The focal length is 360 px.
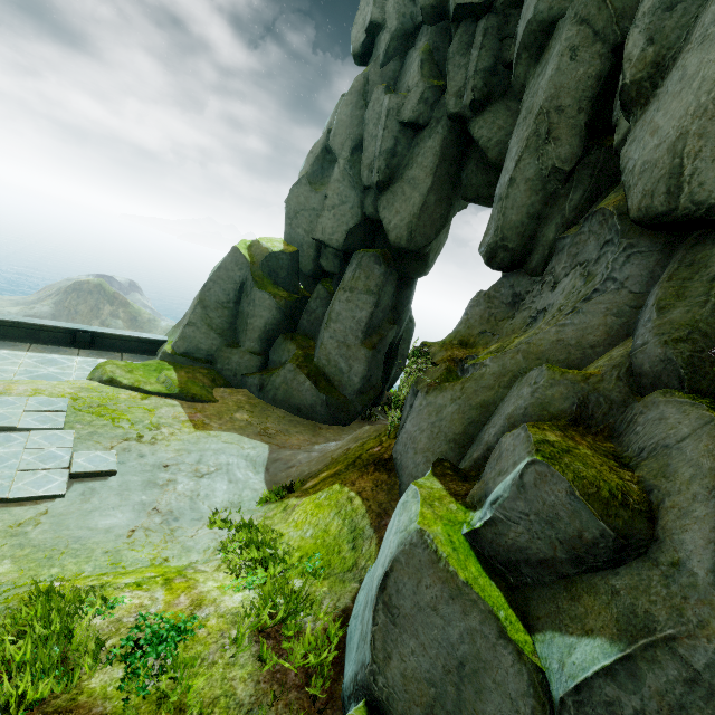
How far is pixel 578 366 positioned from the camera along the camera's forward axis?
17.0 ft

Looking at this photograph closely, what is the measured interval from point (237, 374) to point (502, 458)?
43.2ft

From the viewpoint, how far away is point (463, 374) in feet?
23.3

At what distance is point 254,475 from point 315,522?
3.40 metres

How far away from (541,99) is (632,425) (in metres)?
6.61

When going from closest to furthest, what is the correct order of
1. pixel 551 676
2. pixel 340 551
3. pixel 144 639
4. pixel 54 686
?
pixel 551 676, pixel 54 686, pixel 144 639, pixel 340 551

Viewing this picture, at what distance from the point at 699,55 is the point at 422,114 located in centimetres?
872

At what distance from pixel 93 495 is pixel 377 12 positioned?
17427mm

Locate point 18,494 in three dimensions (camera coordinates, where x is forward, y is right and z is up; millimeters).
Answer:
(6379, -6050, -2442)

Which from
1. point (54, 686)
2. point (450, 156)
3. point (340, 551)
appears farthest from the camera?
point (450, 156)

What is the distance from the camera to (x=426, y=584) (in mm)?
3178

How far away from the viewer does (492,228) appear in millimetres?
8562

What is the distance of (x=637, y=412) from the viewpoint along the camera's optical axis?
3.75 metres

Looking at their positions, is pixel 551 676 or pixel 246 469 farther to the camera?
pixel 246 469

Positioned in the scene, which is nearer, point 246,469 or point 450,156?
point 246,469

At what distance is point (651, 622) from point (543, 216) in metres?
7.34

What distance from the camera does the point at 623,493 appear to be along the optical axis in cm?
279

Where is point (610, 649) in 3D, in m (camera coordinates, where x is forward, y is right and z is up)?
(2.36, 1.67, -1.93)

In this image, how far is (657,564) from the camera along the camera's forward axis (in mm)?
2502

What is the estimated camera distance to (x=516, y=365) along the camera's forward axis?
231 inches

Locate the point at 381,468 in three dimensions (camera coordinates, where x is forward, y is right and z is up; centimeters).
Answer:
(688, 46, -214)

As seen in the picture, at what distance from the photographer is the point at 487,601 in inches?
114
